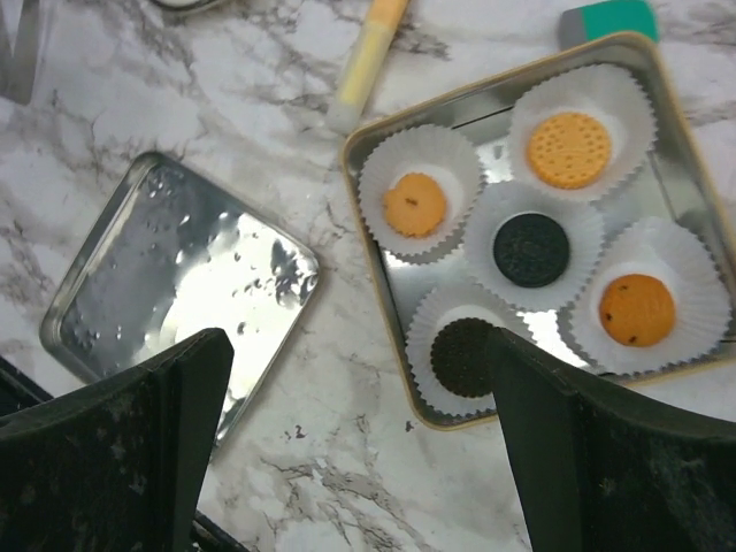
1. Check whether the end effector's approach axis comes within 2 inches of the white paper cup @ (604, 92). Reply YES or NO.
NO.
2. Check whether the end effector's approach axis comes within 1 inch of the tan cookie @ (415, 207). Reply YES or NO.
NO.
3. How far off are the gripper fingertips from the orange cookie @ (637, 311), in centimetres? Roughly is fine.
Approximately 20 centimetres.
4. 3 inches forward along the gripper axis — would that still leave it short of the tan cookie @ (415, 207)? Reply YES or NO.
YES.
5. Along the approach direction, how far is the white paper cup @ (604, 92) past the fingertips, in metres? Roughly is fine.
Approximately 0.18 metres.
